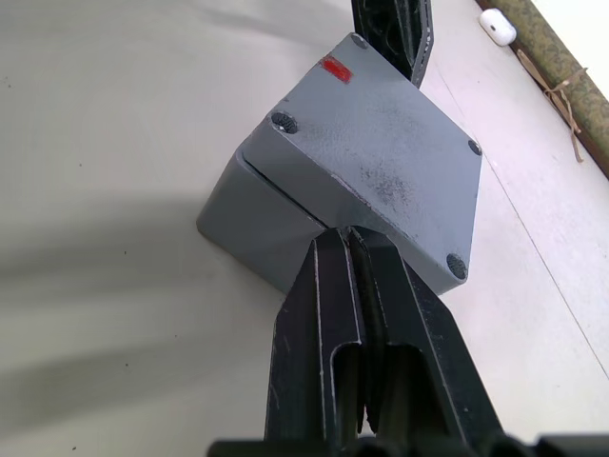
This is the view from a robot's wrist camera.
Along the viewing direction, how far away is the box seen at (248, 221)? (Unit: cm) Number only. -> 11.6
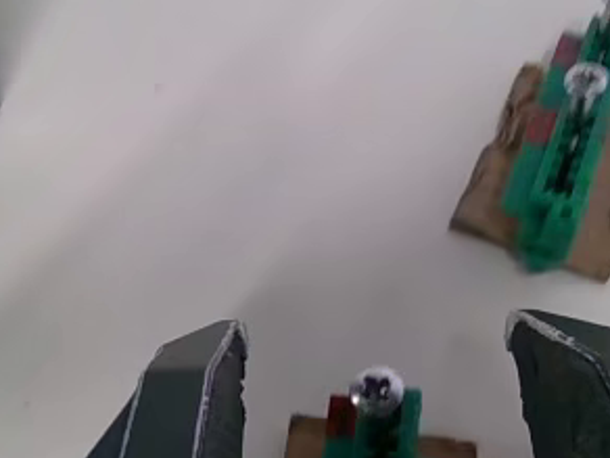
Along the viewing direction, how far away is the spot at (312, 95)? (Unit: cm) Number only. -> 14.3
